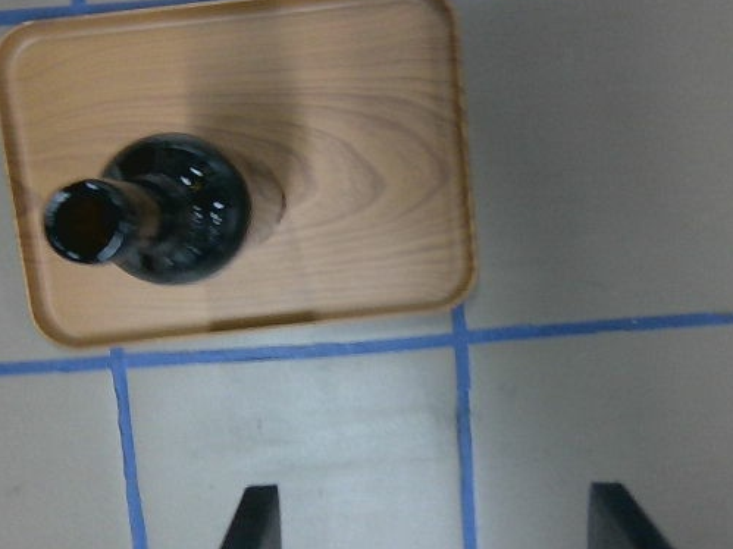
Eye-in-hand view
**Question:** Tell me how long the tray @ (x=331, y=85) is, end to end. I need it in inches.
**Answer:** 11.7

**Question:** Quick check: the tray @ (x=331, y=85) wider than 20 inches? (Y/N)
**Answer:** N

